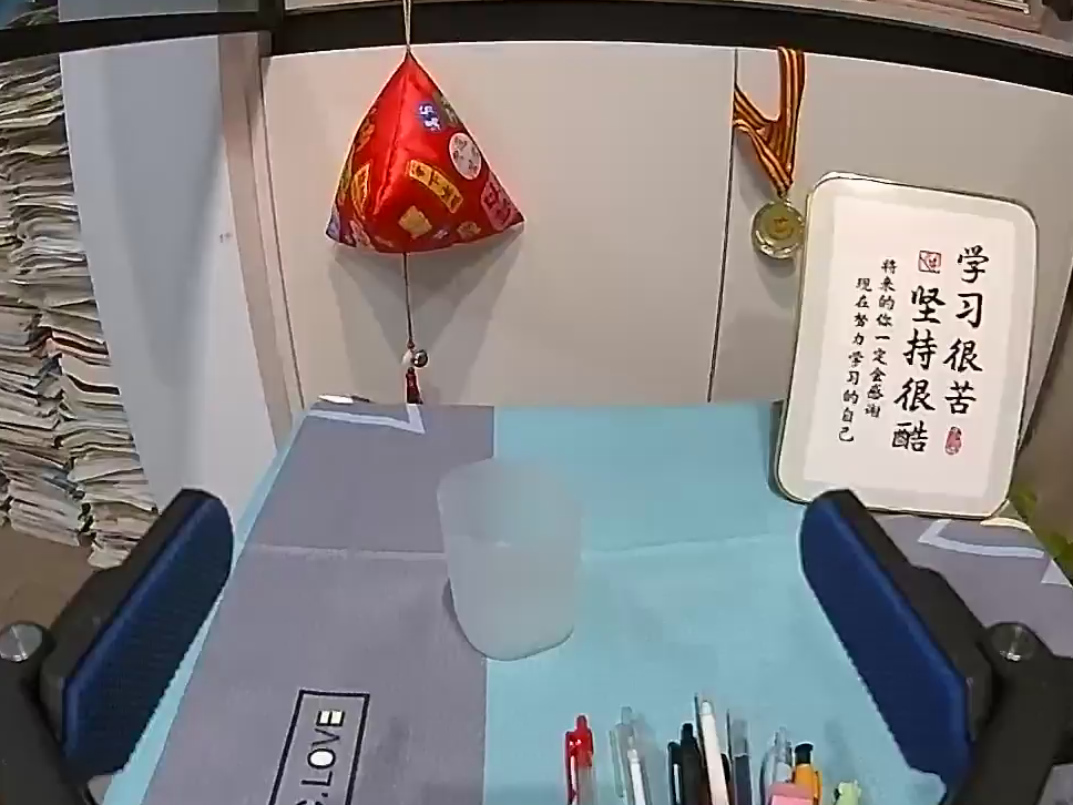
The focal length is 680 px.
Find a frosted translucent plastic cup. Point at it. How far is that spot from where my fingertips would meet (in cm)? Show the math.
Where the fingertips would meet: at (524, 479), depth ≈ 13.1 cm
Frosted translucent plastic cup: at (511, 520), depth ≈ 35.7 cm
Forward = object depth - fingertip depth = 35.7 - 13.1 = 22.6 cm
Right of the fingertips ≈ -0.8 cm
Down from the fingertips ≈ 8.4 cm
Total distance = sqrt(forward^2 + right^2 + down^2) = sqrt(22.6^2 + (-0.8)^2 + 8.4^2) = 24.1 cm
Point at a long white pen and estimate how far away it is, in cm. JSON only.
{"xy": [702, 705], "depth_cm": 29.6}
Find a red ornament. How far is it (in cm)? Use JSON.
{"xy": [419, 190], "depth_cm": 59.7}
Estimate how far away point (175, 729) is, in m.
0.27
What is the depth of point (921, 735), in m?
0.06
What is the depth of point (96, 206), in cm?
69.6
